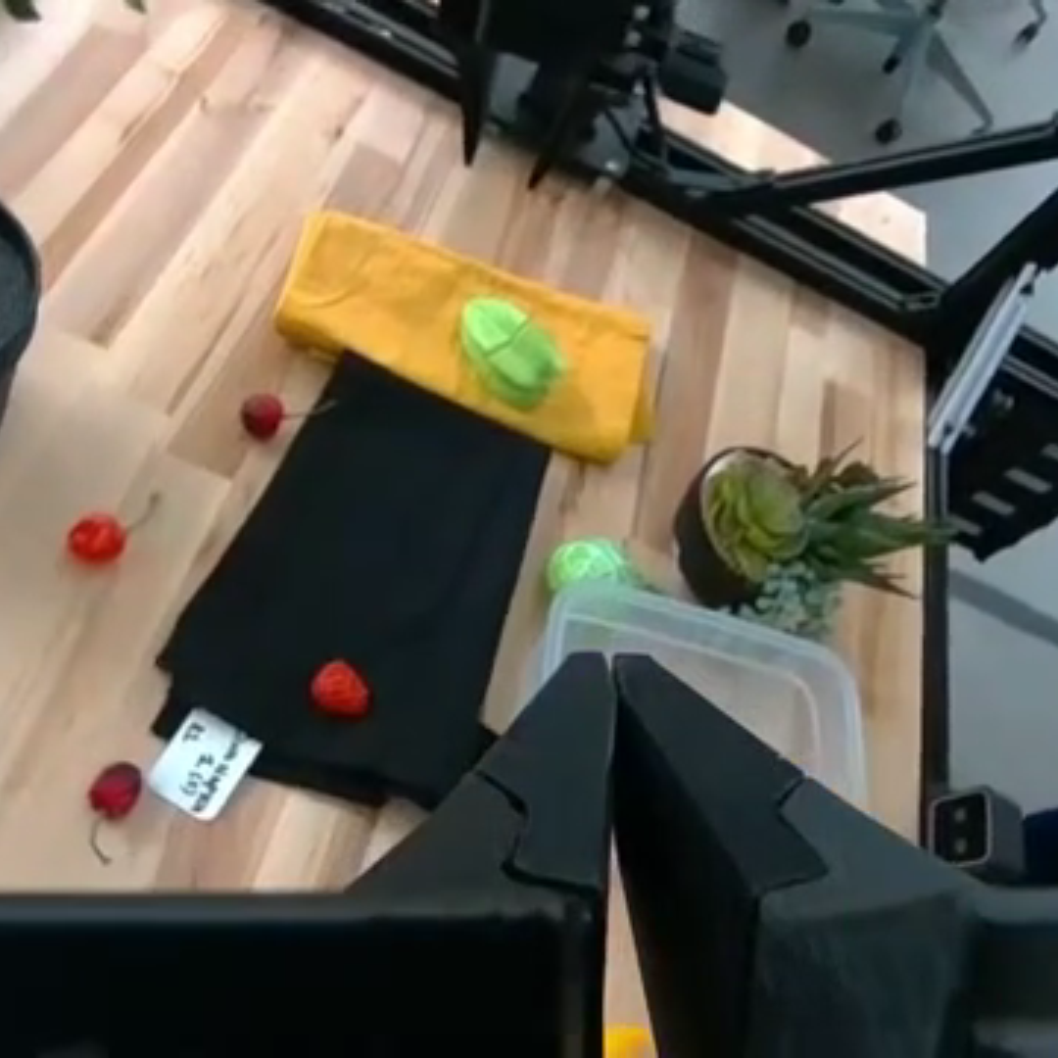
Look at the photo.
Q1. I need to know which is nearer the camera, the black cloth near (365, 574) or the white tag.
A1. Going with the white tag.

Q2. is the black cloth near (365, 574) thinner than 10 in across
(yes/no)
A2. yes

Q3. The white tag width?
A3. About 1.4 in.

